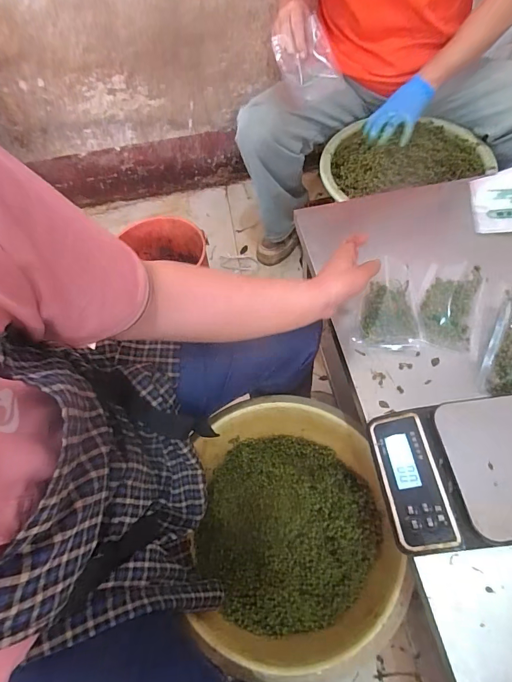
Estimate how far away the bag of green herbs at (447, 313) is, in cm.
53.9
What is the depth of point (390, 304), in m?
0.515
